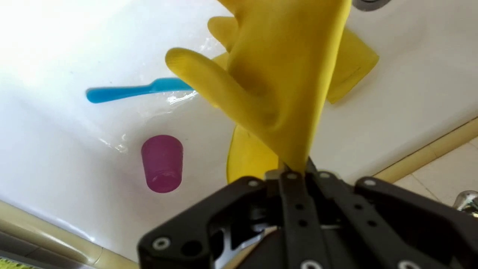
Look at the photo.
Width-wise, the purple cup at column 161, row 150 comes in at 6 cm.
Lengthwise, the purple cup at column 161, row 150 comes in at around 10 cm.
